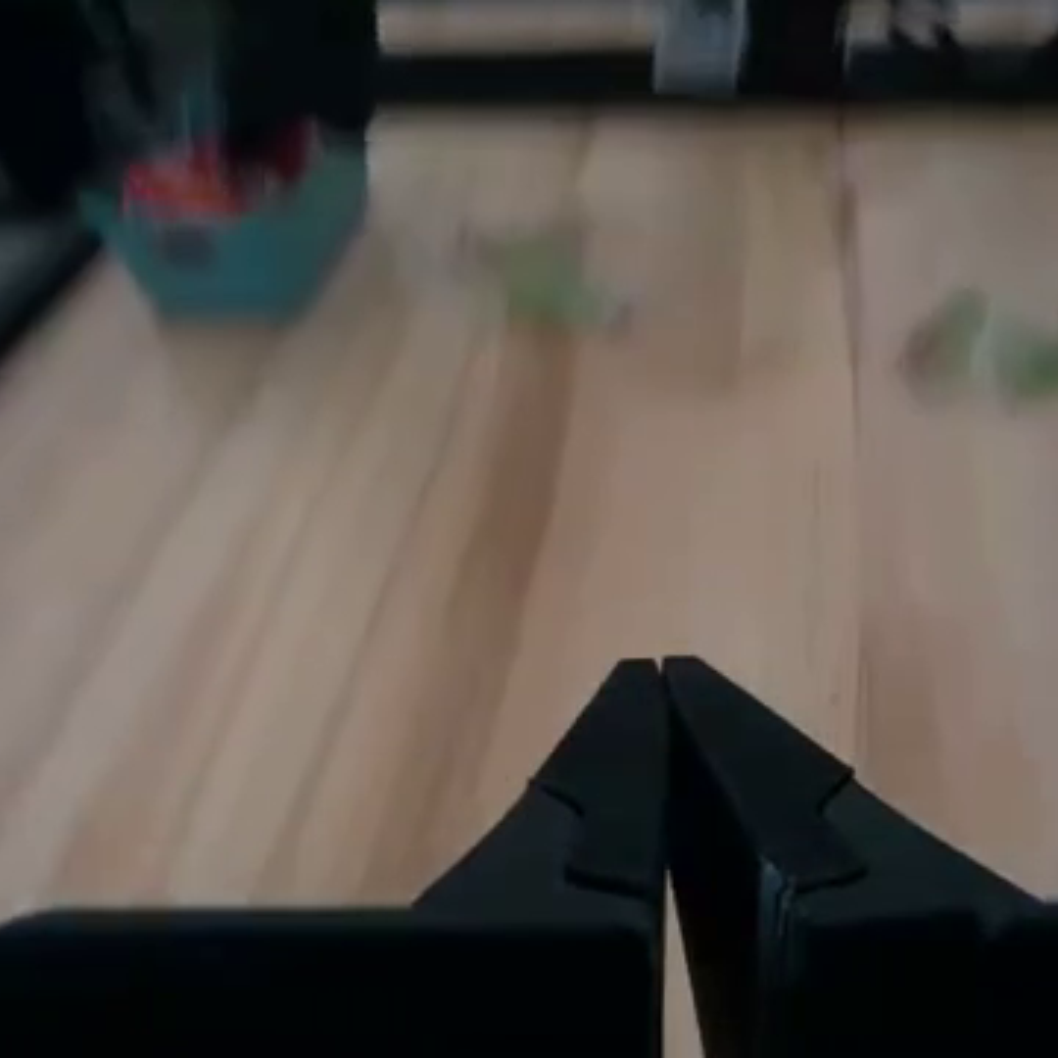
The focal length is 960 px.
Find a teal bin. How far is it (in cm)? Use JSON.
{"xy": [216, 265], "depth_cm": 43.1}
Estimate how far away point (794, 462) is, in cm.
36.2
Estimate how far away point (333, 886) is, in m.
0.263
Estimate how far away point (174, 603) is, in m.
0.338
